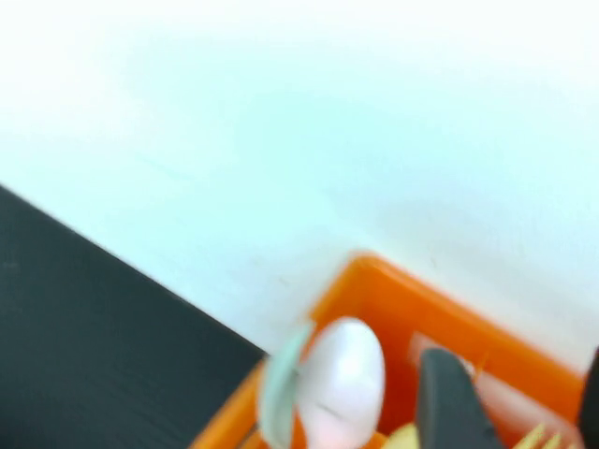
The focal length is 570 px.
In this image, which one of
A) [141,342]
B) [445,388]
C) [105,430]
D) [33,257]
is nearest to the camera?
[445,388]

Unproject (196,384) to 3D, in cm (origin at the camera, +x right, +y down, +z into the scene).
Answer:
(-6.0, 8.7, 33.5)

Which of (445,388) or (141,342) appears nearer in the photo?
(445,388)

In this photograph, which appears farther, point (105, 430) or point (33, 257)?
point (33, 257)

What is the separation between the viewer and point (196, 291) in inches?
14.75

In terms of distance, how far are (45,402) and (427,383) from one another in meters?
0.284

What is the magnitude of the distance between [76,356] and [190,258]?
0.313ft

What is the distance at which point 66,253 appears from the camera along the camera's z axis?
39.0 cm

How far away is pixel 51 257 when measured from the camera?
15.24 inches

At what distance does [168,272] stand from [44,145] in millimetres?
128

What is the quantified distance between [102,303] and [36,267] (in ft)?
0.179

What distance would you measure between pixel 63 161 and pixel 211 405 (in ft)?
0.666

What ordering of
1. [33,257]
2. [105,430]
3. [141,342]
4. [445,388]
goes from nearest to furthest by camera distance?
[445,388] < [105,430] < [141,342] < [33,257]

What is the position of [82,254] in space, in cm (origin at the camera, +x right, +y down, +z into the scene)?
(-14.7, 1.2, 39.1)

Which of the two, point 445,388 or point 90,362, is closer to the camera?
point 445,388

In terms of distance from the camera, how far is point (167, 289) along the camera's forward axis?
37.8cm

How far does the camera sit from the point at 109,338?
351 mm

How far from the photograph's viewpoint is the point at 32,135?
1.317 feet

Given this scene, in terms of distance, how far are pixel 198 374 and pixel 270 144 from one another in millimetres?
144

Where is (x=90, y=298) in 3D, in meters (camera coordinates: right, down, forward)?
(-0.134, 0.040, 0.368)

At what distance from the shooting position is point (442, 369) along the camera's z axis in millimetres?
103

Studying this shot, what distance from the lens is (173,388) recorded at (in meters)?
0.333

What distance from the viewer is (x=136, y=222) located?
40.1 cm
